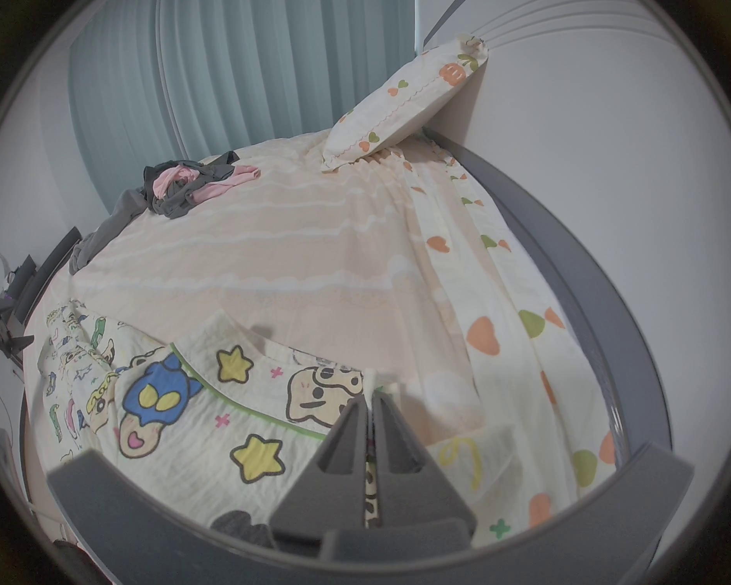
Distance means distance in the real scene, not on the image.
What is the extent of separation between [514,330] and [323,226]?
0.197 metres

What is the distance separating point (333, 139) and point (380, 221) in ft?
1.029

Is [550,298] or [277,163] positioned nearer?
[550,298]

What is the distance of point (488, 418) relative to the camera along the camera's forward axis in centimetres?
8.0

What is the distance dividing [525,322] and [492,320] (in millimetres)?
36

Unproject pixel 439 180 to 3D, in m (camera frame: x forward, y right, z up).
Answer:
(0.311, 0.130, 0.194)

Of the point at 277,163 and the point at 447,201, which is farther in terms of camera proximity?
the point at 277,163

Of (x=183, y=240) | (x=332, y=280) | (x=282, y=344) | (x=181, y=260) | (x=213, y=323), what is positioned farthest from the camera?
(x=183, y=240)

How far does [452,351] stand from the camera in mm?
106

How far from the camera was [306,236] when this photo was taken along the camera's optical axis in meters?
0.199

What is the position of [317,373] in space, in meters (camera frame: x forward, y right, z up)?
(0.104, -0.026, -0.044)

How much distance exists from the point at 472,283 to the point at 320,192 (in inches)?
9.74

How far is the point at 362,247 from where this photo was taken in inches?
7.01

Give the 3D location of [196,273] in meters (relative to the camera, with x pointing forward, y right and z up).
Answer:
(0.171, -0.176, 0.019)

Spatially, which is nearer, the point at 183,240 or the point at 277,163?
the point at 183,240

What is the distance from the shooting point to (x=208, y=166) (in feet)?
1.345

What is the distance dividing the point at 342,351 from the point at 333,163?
15.42 inches

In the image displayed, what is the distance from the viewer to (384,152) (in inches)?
14.79

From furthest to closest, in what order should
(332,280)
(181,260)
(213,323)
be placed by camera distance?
(181,260), (332,280), (213,323)

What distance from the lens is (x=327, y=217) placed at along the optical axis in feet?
0.732

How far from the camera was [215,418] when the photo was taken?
7.5cm

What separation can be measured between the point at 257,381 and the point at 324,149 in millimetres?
461

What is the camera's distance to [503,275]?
15.6 cm
